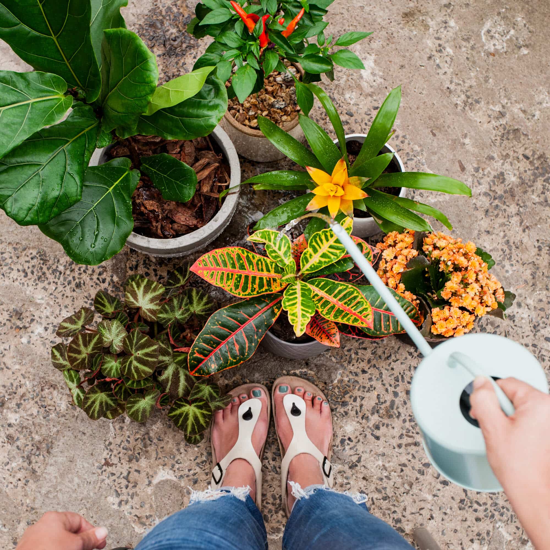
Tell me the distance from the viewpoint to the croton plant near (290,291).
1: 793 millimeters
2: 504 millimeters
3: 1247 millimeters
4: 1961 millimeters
1
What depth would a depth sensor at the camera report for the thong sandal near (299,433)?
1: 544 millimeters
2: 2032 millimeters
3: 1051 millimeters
3
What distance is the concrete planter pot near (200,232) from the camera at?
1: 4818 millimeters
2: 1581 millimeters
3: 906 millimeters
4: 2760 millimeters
3
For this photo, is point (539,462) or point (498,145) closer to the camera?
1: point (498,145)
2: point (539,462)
2
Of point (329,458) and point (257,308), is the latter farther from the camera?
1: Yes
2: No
2
